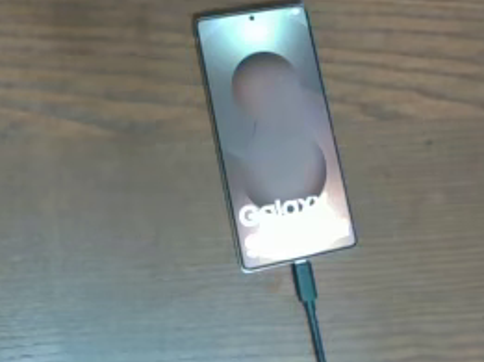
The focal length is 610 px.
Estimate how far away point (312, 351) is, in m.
0.37
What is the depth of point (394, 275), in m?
0.39
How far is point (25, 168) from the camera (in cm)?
36.2
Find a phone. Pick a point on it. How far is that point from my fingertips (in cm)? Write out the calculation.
Where the fingertips would meet: pixel (213, 307), depth ≈ 9.5 cm
Phone: pixel (258, 56), depth ≈ 39.1 cm
Ahead = object depth − fingertip depth = 39.1 − 9.5 = 29.6 cm
Right of the fingertips ≈ 2.6 cm
Down from the fingertips ≈ -5.8 cm
Total distance = √(ahead² + right² + down²) = √(29.6² + 2.6² + (-5.8)²) = 30.3 cm
